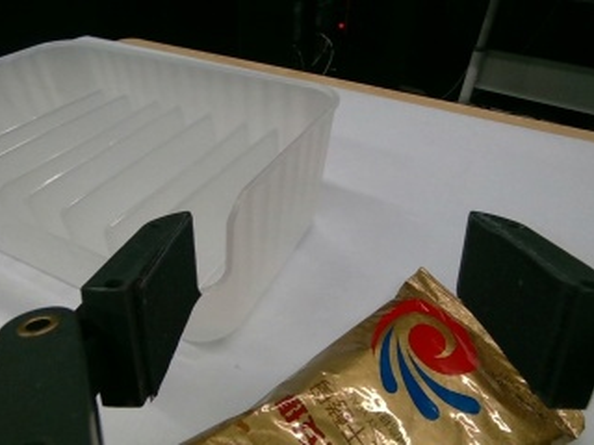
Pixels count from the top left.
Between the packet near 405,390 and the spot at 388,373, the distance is 0.9 cm.
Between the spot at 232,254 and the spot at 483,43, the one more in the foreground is the spot at 232,254.
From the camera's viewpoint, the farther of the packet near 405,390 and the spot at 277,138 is the spot at 277,138.
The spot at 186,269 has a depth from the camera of 9.1 cm.
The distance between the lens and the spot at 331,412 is 15.4 cm.
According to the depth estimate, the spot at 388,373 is 16.8 cm from the camera.
